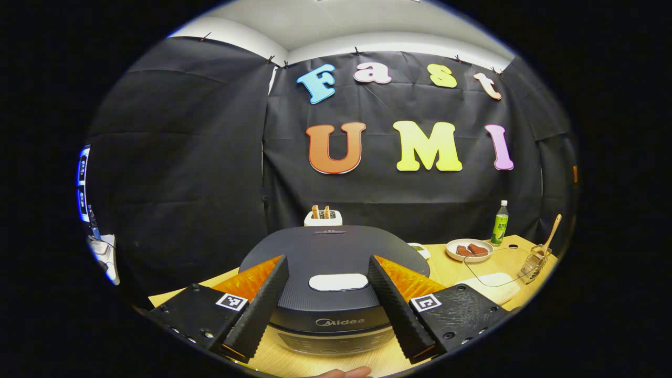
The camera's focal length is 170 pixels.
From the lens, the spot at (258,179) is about 84.8 cm away.
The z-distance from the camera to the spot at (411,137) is 72.4 cm.
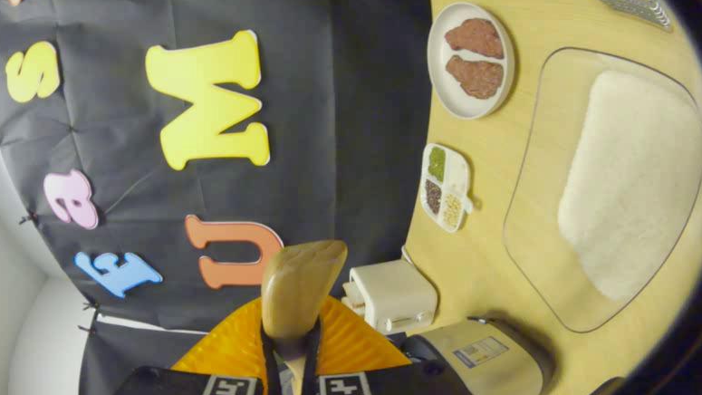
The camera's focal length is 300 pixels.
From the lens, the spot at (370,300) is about 55.5 cm away.
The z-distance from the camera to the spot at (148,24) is 40.9 cm.
